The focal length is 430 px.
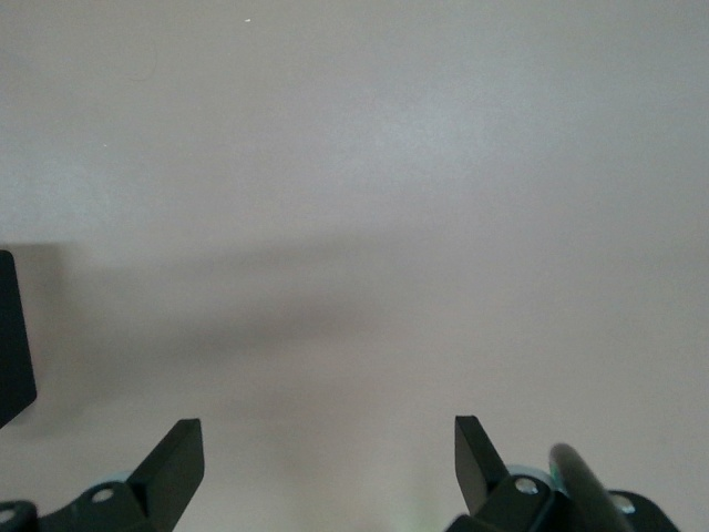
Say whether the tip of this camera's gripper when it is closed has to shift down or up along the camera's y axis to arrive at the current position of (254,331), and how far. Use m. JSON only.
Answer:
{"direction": "down", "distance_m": 0.027}

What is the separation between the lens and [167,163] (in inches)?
21.37

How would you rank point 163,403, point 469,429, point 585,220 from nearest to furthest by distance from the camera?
point 469,429, point 585,220, point 163,403

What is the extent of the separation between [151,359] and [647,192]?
693 millimetres

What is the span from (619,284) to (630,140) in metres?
0.18

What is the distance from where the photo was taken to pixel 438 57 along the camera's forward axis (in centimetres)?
51.2

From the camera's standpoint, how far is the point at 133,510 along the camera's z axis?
9.8 cm

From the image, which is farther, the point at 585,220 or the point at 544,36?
the point at 585,220

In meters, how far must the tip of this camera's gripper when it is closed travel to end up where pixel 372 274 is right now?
0.41

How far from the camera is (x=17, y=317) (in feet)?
1.86

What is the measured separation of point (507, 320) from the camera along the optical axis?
572mm

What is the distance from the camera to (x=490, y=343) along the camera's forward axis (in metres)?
0.58

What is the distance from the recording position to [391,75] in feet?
1.70

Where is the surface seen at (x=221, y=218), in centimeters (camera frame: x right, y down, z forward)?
(-17.6, -6.3, 55.4)

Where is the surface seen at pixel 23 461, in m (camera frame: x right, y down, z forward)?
(-0.491, 0.286, 0.626)

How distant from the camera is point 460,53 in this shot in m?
0.51

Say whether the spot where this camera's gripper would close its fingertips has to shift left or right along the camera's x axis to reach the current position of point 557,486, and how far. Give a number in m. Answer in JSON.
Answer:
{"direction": "right", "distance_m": 0.068}

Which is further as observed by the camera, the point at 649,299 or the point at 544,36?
the point at 649,299

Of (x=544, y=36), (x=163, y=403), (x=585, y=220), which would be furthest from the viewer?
(x=163, y=403)

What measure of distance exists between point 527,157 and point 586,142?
0.242 feet

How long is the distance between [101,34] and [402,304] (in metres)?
0.50

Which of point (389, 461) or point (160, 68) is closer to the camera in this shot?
point (160, 68)

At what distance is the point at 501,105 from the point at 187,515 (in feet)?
2.37

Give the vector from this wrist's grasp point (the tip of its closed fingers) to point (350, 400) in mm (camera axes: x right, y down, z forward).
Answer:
(1, 125, 433)

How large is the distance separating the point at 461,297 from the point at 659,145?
307 millimetres

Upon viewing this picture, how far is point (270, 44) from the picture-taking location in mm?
514

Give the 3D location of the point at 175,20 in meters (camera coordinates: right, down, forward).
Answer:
(-0.219, -0.297, 0.511)
